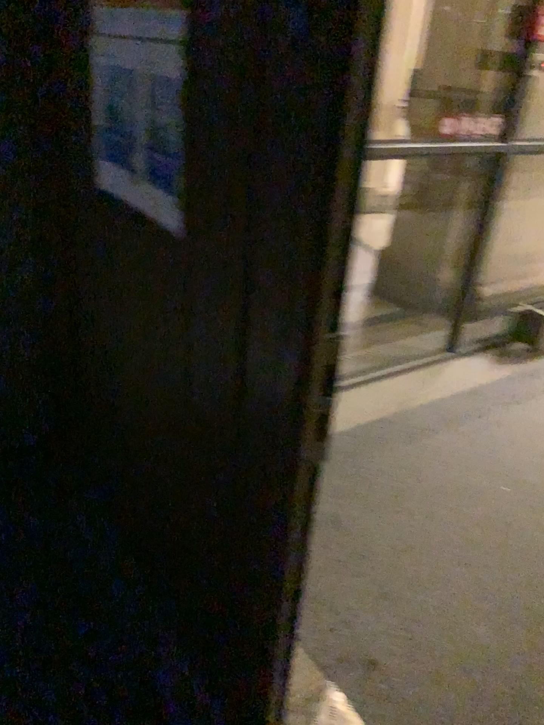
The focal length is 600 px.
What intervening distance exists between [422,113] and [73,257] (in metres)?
2.85

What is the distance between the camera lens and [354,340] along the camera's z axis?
349 cm

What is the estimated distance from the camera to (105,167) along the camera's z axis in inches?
51.4

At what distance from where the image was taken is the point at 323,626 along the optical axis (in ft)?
5.75

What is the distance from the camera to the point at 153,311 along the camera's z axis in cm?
125

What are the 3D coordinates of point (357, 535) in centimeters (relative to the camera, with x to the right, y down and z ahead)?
(30, 63, 209)

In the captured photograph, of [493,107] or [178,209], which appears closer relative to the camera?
[178,209]

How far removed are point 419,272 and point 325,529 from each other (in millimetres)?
2483

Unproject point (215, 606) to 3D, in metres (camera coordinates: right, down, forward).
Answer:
(-0.12, 0.53, 1.28)

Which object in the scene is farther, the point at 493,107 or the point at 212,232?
the point at 493,107

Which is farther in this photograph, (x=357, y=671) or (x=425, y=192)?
(x=425, y=192)

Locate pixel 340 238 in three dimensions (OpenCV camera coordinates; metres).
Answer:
(0.08, -0.14, 0.72)

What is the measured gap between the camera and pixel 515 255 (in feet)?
12.9

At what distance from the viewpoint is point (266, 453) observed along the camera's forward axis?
0.95 meters

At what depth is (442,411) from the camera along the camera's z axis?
9.45ft

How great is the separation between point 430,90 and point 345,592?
3080mm

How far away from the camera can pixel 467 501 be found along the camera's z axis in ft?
7.55

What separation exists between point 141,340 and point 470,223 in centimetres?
300

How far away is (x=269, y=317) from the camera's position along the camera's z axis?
0.86 metres

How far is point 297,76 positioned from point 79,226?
1.02 m

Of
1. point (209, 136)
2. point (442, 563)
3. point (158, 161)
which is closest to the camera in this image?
point (209, 136)

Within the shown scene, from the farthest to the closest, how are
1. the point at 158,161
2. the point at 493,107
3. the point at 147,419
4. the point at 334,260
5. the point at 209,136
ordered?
the point at 493,107, the point at 147,419, the point at 158,161, the point at 209,136, the point at 334,260

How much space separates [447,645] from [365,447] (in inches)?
37.1
